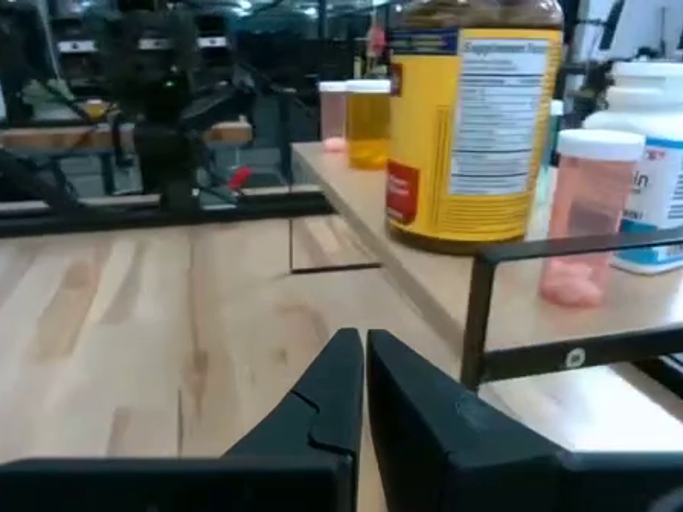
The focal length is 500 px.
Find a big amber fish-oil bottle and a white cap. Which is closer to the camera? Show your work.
Big amber fish-oil bottle: pixel (476, 48), depth: about 19.3 cm
White cap: pixel (606, 145), depth: about 16.6 cm
Depths: 16.6 < 19.3
Closer to the camera: white cap
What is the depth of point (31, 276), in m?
0.570
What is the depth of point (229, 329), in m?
0.460
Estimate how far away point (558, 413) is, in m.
0.350
